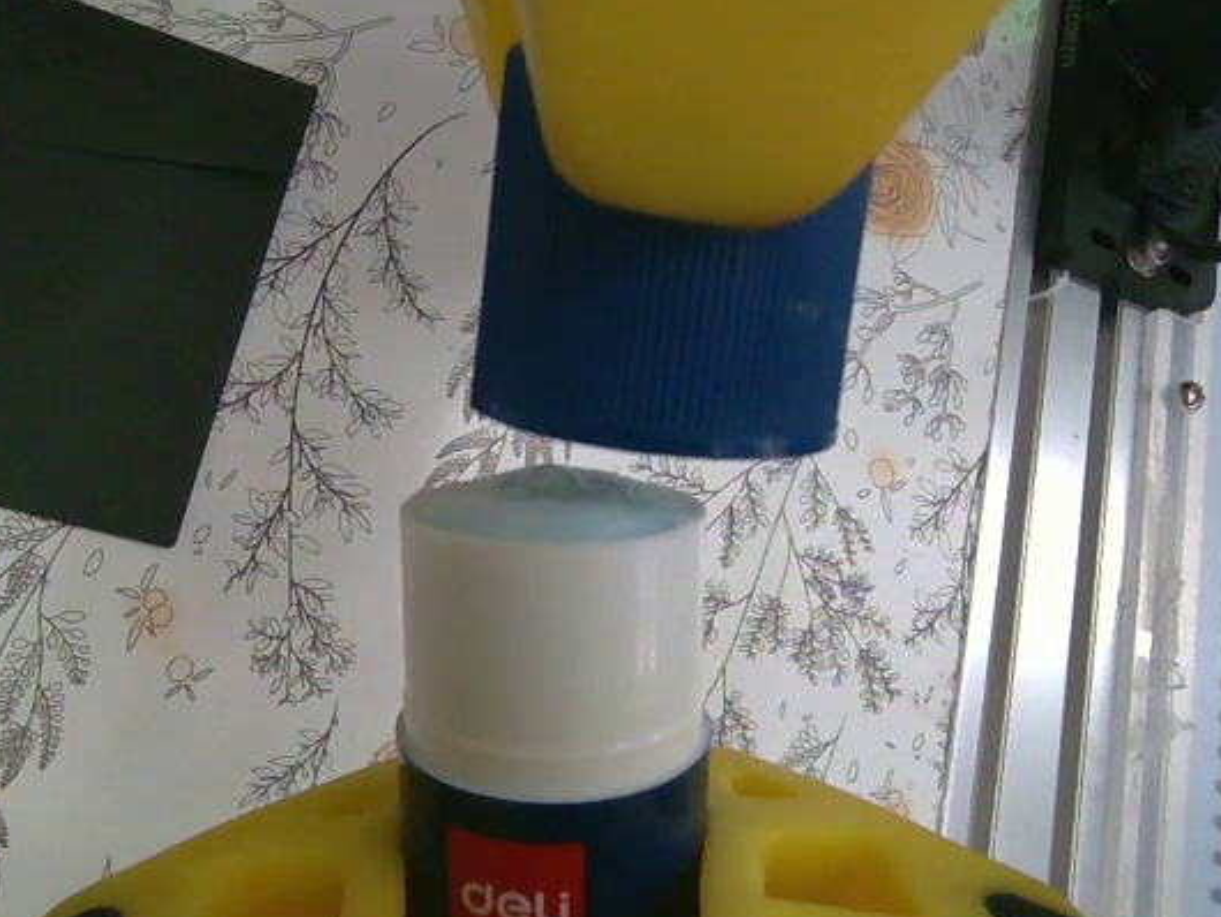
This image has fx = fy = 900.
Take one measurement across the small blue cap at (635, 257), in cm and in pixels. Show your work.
Real span ≈ 2.5 cm
Endpoints: (488, 238), (853, 287)
Apparent span = sqrt((853 - 488)^2 + (287 - 238)^2) = 368 px
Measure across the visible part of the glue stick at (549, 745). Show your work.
Real span ≈ 2.3 cm
Endpoints: (399, 745), (706, 745)
Apparent span = 706 - 399 = 307 px
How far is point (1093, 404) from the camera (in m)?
0.298
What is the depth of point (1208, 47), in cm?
29.0
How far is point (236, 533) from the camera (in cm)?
21.0
